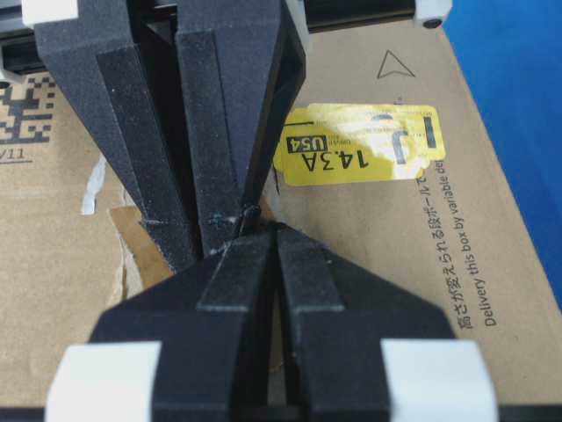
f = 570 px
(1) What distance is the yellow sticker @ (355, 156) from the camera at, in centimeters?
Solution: Approximately 19.1cm.
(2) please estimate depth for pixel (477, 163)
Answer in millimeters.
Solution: Approximately 194mm.
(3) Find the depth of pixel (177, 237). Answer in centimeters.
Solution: Approximately 12.8cm.
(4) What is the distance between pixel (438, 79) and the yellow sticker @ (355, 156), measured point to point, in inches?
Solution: Approximately 2.1in.
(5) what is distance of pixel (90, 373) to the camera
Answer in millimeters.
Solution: Approximately 67mm.
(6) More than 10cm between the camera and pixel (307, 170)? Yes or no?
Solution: Yes.
